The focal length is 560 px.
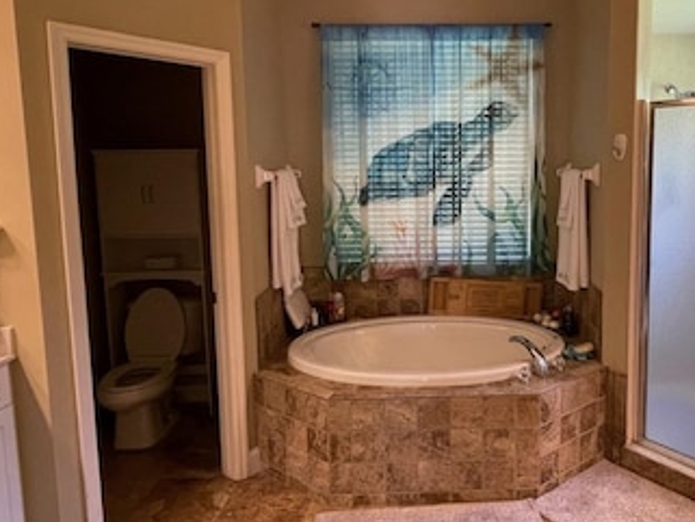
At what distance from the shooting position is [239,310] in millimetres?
2935

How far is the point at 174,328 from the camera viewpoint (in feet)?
12.9

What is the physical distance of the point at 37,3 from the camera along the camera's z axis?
219cm

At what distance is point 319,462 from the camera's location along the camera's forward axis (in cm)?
282

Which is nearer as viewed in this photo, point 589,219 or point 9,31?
point 9,31

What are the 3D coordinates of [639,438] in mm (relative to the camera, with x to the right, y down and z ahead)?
(1503, 906, 2700)

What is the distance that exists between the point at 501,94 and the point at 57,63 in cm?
232

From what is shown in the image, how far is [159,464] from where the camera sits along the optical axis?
334 centimetres

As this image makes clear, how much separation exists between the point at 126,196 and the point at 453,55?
225cm

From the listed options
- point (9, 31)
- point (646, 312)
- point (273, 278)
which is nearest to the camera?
point (9, 31)

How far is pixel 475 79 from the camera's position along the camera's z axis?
337 centimetres

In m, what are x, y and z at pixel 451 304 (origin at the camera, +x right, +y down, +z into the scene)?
(0.71, 0.28, 3.62)

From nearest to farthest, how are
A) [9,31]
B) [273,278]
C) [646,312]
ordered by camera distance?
[9,31]
[646,312]
[273,278]

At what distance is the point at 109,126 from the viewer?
4032 millimetres

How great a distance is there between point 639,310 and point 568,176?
35.2 inches

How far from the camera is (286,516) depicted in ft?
8.97

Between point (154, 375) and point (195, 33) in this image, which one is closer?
point (195, 33)

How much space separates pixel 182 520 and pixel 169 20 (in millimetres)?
2205

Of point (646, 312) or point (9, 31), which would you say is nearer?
point (9, 31)

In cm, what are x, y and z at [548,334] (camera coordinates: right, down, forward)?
(118, 42, 312)

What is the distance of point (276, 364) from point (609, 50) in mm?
2351

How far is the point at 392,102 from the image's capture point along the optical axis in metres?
3.49

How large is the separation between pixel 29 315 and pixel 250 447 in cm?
125
